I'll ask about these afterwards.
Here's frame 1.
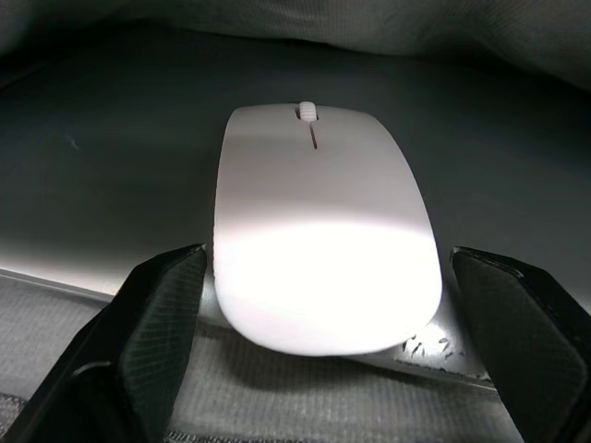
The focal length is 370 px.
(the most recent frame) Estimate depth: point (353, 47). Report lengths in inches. 9in.
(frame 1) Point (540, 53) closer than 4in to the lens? No.
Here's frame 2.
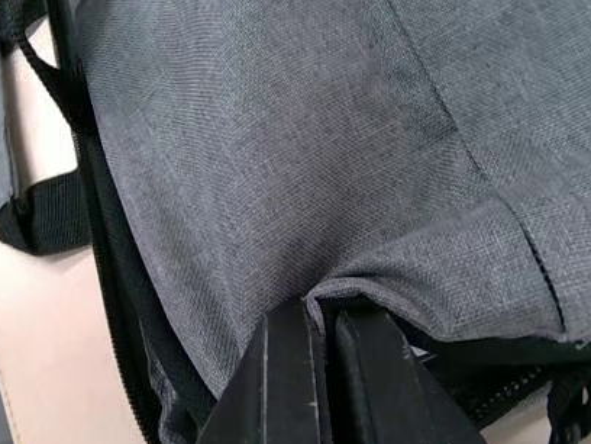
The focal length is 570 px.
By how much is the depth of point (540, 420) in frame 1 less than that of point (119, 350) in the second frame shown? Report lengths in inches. 3in.
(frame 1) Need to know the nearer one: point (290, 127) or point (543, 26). Point (290, 127).
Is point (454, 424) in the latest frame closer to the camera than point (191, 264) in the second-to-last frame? Yes.
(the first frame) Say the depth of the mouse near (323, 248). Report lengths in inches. 3in.
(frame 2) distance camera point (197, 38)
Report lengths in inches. 4in.
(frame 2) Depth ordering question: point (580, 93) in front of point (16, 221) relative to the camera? Yes.
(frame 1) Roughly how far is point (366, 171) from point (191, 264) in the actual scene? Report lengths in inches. 2in.
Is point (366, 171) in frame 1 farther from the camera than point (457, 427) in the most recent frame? Yes.
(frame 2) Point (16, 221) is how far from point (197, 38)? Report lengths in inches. 5in.
